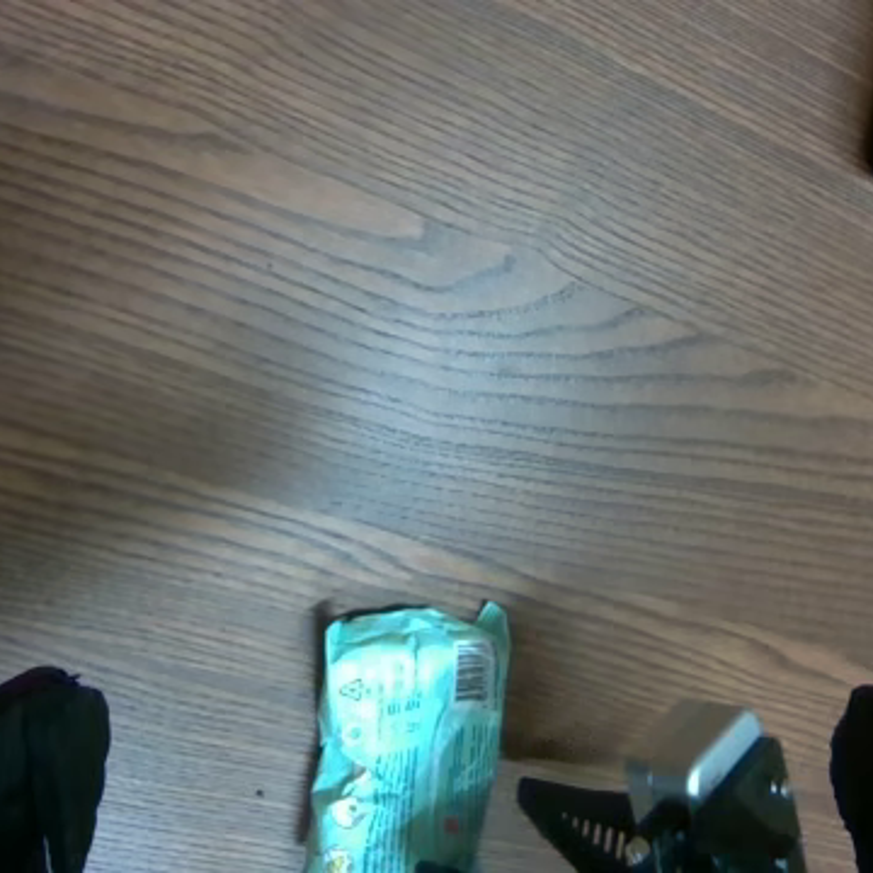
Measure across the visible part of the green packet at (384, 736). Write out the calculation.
Physical size ≈ 7.1 cm
Edges: (322, 731), (498, 747)
Size in pixels = √((498 - 322)² + (747 - 731)²) = 177 px
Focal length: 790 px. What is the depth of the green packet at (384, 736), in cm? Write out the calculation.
Distance = focal length × physical size / size in pixels = 790 × 7.1 / 177 = 31.7 cm
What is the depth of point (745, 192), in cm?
34.5
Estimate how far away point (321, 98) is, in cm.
29.1
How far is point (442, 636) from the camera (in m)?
0.310
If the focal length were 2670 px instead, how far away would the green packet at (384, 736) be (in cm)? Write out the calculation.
Distance = focal length × physical size / size in pixels = 2670 × 7.1 / 177 = 107.1 cm
